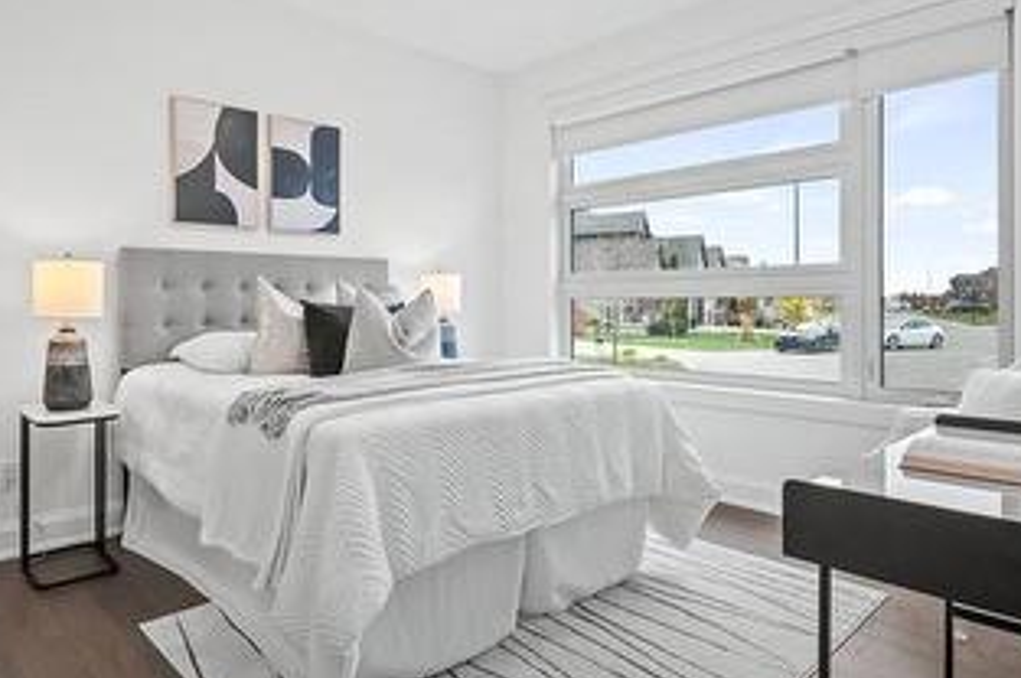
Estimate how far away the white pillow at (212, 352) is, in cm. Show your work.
Edge pixels: (168, 353), (251, 353)
Physical size ≈ 34.3 cm
Size in the image = 251 − 168 = 83 px
Focal length ≈ 690 px
Distance from the camera = focal length × physical size ÷ size in the image = 690 × 34.3 ÷ 83 = 285.1 cm
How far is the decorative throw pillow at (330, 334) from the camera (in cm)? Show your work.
Edge pixels: (327, 303), (327, 376)
Physical size ≈ 29.6 cm
Size in the image = 376 − 303 = 73 px
Distance from the camera = focal length × physical size ÷ size in the image = 690 × 29.6 ÷ 73 = 279.8 cm
